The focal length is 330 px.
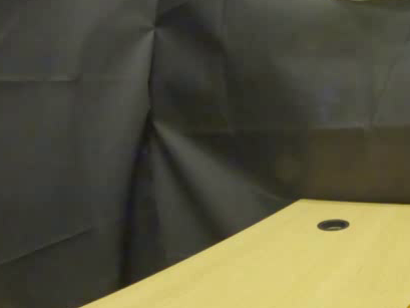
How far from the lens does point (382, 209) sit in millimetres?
556

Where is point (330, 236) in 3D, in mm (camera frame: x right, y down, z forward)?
(196, 156, 476)

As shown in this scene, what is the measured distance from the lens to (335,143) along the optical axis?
61.8cm

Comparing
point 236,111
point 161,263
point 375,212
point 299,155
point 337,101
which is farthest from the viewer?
point 161,263

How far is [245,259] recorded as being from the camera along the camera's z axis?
42.9 cm

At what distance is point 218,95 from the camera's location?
2.601 ft

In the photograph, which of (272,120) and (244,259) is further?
(272,120)

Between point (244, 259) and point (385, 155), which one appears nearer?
point (244, 259)

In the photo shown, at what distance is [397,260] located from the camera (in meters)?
0.34

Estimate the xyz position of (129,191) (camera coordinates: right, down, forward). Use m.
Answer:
(-0.216, 0.108, 0.860)

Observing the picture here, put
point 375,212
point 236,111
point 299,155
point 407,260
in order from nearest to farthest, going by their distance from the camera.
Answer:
point 407,260, point 375,212, point 299,155, point 236,111

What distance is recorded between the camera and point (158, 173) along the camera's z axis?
0.93 metres

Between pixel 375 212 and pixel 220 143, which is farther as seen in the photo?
pixel 220 143

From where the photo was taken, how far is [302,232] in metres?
0.52

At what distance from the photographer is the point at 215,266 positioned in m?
0.42

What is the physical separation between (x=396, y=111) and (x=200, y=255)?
462mm

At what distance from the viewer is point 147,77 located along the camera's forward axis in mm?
902

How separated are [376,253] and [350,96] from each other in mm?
366

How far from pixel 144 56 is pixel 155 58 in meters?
0.04

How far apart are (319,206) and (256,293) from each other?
0.38 metres

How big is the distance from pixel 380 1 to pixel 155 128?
0.69 metres

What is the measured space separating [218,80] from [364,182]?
1.486 ft

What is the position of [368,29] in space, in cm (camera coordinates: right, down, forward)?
(30.7, -29.6, 53.9)
